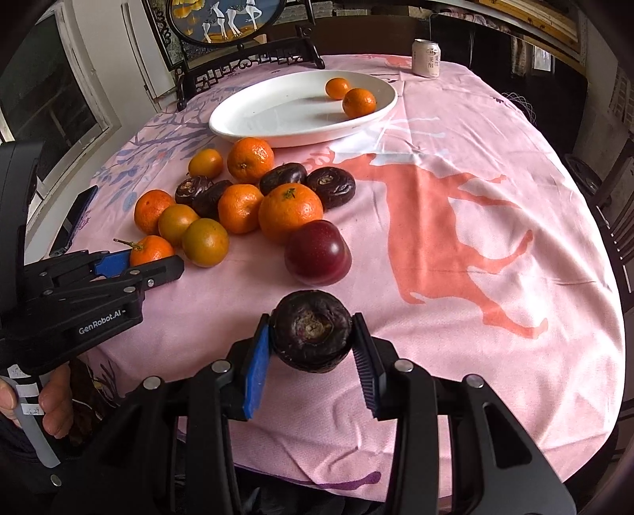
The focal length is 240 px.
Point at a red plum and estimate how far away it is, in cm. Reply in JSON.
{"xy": [317, 254], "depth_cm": 13.1}
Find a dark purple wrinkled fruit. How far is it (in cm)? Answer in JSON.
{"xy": [311, 331], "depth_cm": 10.4}
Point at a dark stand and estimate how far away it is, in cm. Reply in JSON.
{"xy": [246, 56], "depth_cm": 45.8}
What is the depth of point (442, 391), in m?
0.066
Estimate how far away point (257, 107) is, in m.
0.327
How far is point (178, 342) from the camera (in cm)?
14.1
